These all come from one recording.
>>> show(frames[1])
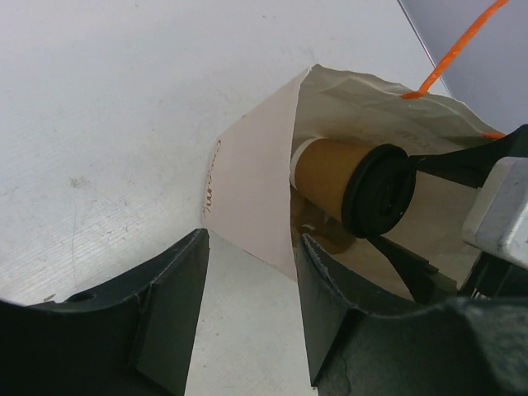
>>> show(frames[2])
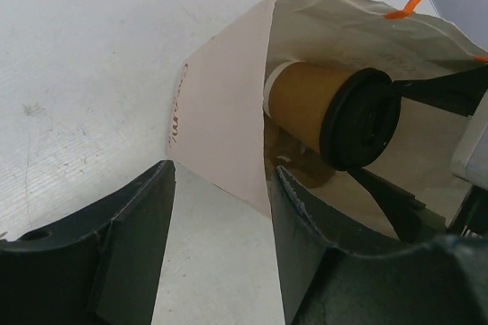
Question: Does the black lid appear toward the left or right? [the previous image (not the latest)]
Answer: Right

